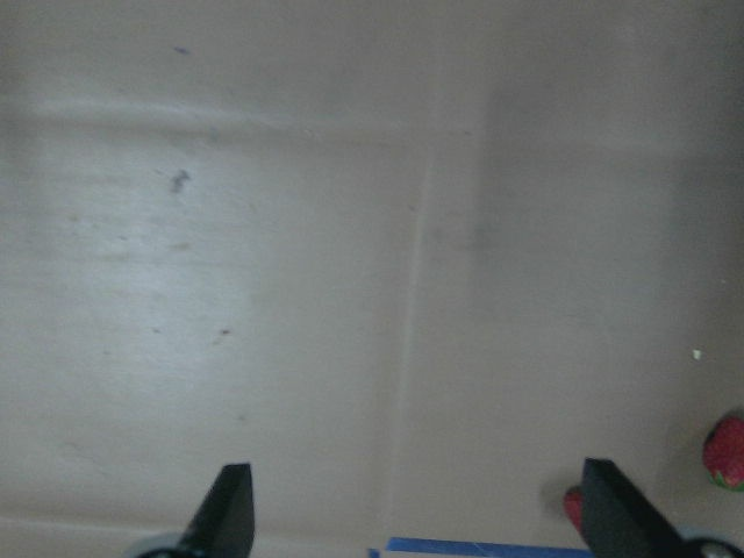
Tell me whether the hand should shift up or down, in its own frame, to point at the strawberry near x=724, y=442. Down.
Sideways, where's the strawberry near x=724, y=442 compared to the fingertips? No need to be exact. Right by 18 cm.
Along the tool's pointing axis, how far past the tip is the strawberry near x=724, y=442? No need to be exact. 12 cm.
